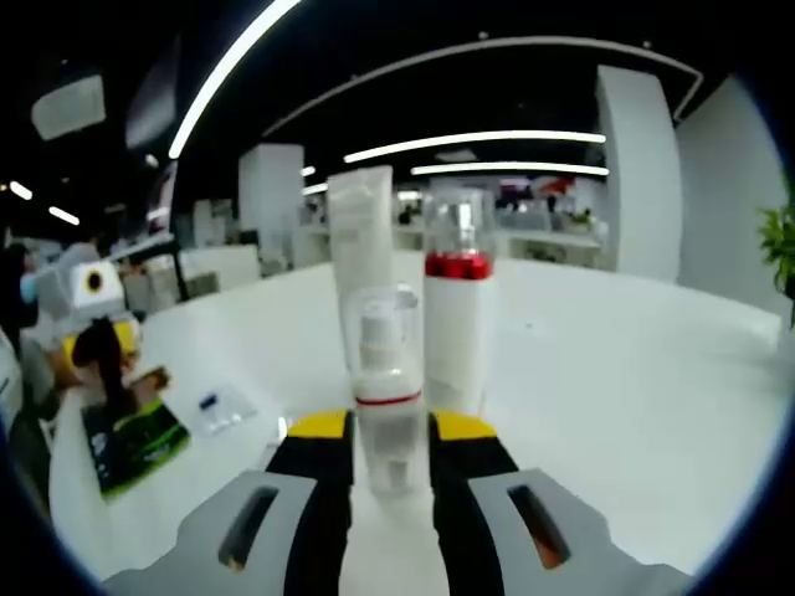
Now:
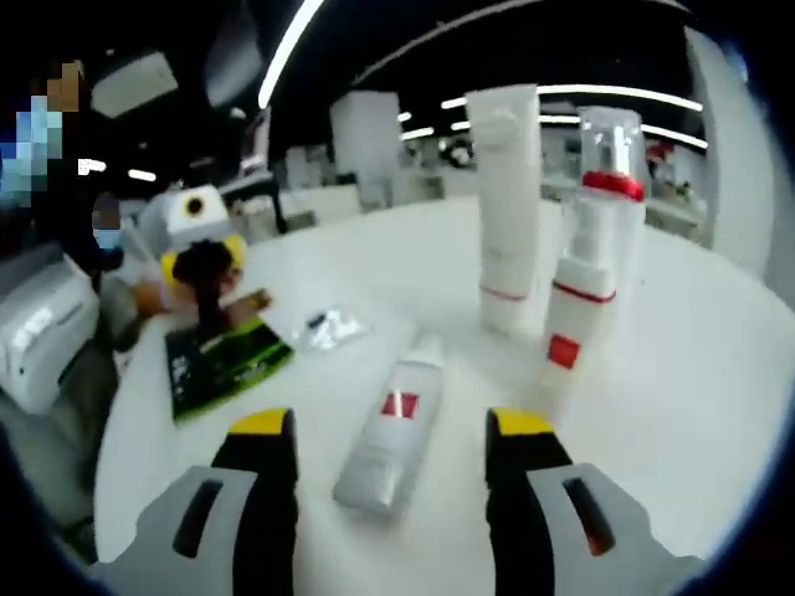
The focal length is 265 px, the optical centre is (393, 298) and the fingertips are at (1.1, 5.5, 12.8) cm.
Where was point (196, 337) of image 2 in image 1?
[107, 414]
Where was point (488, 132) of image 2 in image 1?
[343, 218]
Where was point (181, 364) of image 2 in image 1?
[101, 440]
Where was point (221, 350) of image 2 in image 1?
[130, 430]
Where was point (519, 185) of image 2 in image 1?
[370, 273]
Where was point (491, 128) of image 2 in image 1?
[345, 214]
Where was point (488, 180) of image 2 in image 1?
[342, 268]
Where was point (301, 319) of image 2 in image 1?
[196, 399]
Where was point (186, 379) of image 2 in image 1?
[107, 456]
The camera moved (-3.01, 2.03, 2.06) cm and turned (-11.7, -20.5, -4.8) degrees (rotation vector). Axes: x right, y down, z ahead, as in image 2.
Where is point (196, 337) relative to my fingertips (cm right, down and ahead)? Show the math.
In image 1: (107, 414)
Lens distortion: too large to triangulate
Depth by eye ≈ 22.5 cm
Right of the camera ≈ -21.1 cm
Down from the camera ≈ 4.2 cm
From the fingertips = (right, down, depth) − fingertips = (-21.1, 4.2, 22.5) − (1.1, 5.5, 12.8) = (-22.2, -1.3, 9.7) cm
Would closing now pinch that exact spot? no
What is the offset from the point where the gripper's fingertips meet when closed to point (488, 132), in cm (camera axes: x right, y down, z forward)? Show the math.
In image 1: (343, 218)
Lens distortion: too large to triangulate
Depth by eye ≈ 14.5 cm
Right of the camera ≈ 6.4 cm
Down from the camera ≈ -11.2 cm
From the fingertips = (right, down, depth) − fingertips = (6.4, -11.2, 14.5) − (1.1, 5.5, 12.8) = (5.3, -16.7, 1.7) cm
Would closing now pinch that exact spot? no
